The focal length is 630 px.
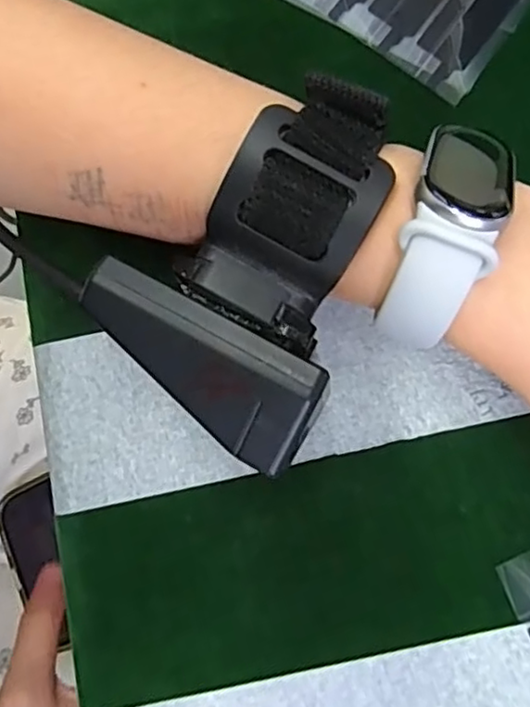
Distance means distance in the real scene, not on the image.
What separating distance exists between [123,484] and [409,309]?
4.26 inches

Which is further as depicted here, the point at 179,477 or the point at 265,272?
the point at 179,477

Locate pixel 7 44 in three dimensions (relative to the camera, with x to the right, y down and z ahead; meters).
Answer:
(-0.066, -0.080, 0.152)

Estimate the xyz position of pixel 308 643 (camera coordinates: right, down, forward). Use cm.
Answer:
(1.4, 8.0, 20.5)

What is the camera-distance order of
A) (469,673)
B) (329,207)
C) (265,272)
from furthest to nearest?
(469,673)
(265,272)
(329,207)

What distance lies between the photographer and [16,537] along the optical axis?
0.356 meters

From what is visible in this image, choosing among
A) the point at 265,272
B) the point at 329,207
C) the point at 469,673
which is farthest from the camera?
the point at 469,673

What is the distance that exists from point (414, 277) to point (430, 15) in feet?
0.408

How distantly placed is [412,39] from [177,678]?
216 mm

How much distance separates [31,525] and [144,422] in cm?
18.3

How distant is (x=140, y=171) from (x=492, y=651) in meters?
0.171

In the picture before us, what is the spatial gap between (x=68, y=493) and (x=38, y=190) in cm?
9.2

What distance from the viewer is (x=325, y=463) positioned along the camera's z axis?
0.204 meters

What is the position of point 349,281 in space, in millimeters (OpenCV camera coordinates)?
(21, -19, 154)

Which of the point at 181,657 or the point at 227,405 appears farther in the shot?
the point at 181,657

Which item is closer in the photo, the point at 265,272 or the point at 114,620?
the point at 265,272

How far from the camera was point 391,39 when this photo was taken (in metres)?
0.205

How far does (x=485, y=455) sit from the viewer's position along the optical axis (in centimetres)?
20.3

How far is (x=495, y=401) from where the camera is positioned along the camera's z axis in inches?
8.01

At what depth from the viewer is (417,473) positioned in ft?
0.665

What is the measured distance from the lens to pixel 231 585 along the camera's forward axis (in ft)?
0.674

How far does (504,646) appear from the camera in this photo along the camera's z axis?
0.665 feet

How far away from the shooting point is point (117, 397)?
206 millimetres
